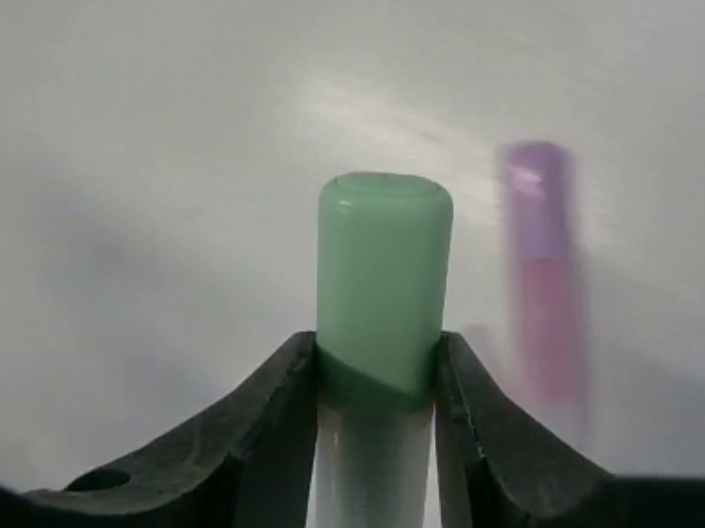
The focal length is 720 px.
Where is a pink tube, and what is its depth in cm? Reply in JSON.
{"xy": [547, 288], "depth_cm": 27.9}
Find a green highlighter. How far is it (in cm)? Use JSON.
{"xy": [385, 224], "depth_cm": 12.0}
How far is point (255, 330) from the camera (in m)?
0.320
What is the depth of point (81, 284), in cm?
35.2
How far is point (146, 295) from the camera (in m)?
0.339
